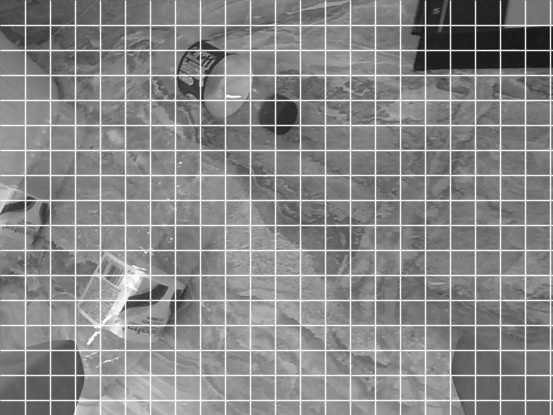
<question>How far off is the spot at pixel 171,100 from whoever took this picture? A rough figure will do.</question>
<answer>Roughly 41cm from the viewpoint.</answer>
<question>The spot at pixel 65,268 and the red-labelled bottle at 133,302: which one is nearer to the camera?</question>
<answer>The red-labelled bottle at 133,302 is closest.</answer>
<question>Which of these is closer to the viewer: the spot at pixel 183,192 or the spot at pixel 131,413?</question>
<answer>Pretty sure it's the spot at pixel 131,413.</answer>
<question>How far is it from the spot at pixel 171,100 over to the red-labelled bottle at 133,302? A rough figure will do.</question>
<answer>My estimate is 24cm.</answer>
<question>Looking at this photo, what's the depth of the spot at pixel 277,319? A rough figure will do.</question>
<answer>About 28cm from the camera.</answer>
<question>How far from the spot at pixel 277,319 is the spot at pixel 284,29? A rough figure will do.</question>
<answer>Estimated: 29cm.</answer>
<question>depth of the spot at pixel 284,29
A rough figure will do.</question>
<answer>39cm.</answer>
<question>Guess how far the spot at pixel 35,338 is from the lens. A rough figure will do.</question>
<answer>Close to 36cm.</answer>
